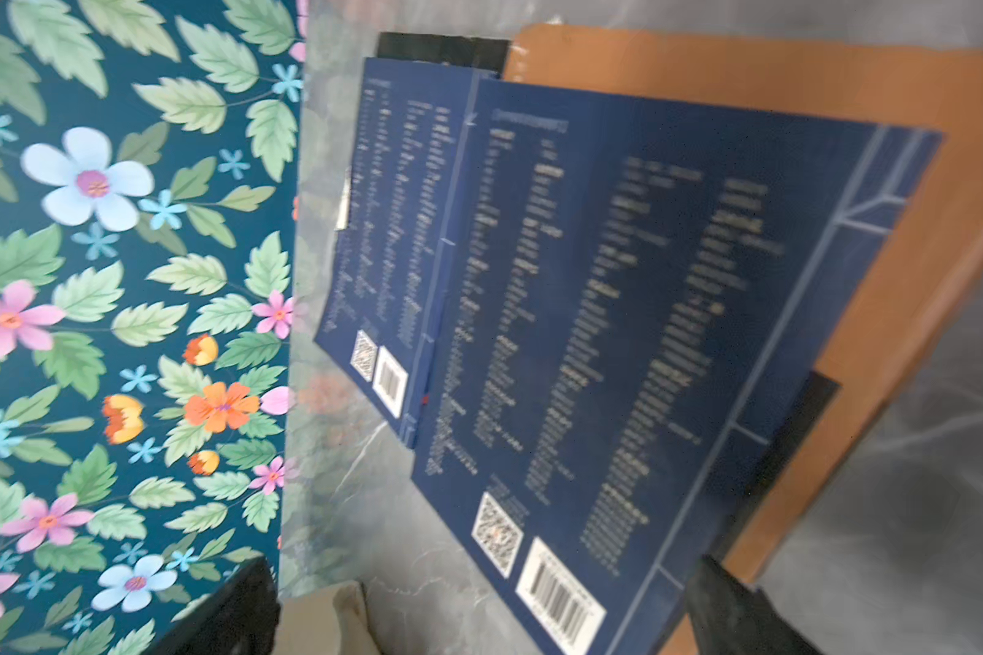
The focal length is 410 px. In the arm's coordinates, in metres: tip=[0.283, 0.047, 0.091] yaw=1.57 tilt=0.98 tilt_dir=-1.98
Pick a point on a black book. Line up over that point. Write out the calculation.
Black book: pixel (443, 47)
Going straight down, the gripper lands at: (626, 501)
Offset right in the image ≈ -0.116 m
Offset up in the image ≈ 0.173 m
Image right, in the arm's axes = (cos(yaw), sin(yaw)) = (cos(1.57), sin(1.57)) = (0.001, 1.000)
Image up, in the arm's axes = (-sin(yaw), cos(yaw)) = (-1.000, 0.001)
Move = offset right * image right + offset up * image up = -0.116 * (0.001, 1.000) + 0.173 * (-1.000, 0.001) = (-0.173, -0.116) m
Goal = tip + move = (0.283, 0.047) + (-0.173, -0.116) = (0.110, -0.069) m
Distance to move = sqrt((-0.173)^2 + (-0.116)^2) = 0.208 m
Lined up before moving (within 0.02 m)? 0.208 >= 0.02, so no
